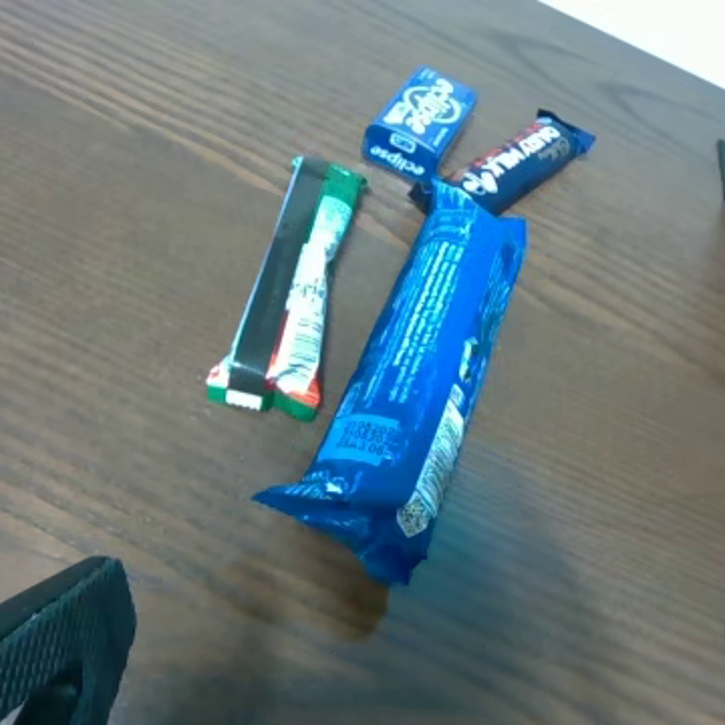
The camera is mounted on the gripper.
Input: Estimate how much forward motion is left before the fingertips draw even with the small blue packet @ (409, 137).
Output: 272 millimetres from the fingertips.
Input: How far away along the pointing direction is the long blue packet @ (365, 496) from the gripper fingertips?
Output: About 81 millimetres.
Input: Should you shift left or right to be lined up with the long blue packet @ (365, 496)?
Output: Pretty sure it's left.
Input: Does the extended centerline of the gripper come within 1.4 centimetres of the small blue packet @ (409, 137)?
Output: no
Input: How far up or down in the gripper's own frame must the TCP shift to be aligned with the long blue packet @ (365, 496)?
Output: The up/down move of the end effector in its own frame that lines it up with the long blue packet @ (365, 496) is 44 millimetres down.
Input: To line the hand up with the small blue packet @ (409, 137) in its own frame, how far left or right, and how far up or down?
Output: The gripper should go 8 millimetres to the left and 30 millimetres up.
